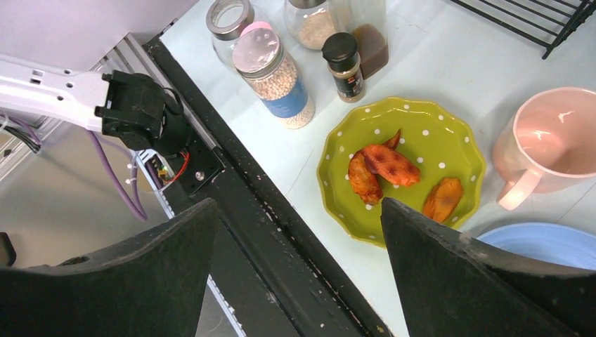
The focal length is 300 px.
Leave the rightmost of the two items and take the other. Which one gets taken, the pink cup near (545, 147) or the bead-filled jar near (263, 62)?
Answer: the bead-filled jar
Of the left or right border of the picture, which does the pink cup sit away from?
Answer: left
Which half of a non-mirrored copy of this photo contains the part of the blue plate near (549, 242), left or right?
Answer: right
